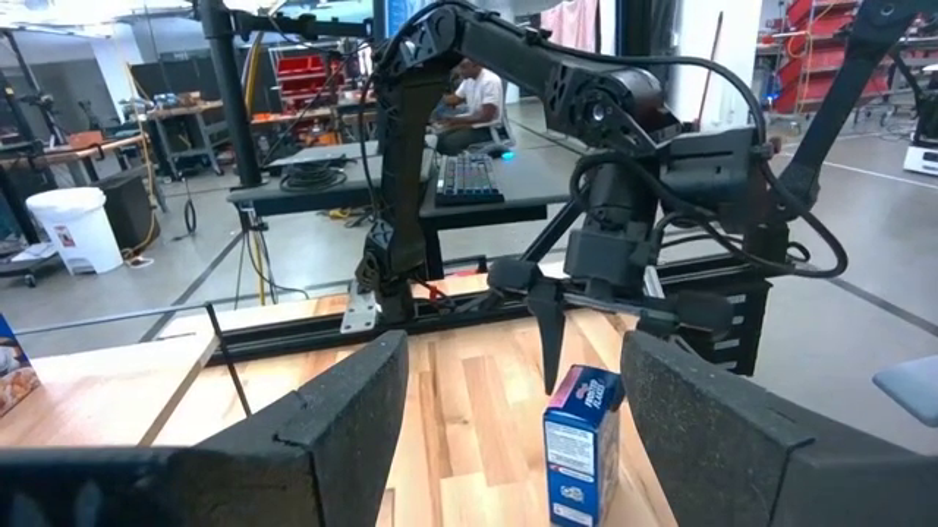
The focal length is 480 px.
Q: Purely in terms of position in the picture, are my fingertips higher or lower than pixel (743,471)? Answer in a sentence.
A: The fingertips are higher in the picture.
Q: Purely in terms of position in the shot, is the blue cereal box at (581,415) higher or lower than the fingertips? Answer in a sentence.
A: In the shot, the blue cereal box at (581,415) appears lower than the fingertips.
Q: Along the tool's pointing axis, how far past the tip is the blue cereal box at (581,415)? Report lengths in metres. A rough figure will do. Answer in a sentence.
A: The remaining forward travel before the fingers are even with the blue cereal box at (581,415) is 0.20 metres.
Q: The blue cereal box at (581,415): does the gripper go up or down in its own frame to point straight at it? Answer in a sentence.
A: In the end effector's frame, the vertical direction toward the blue cereal box at (581,415) is down.
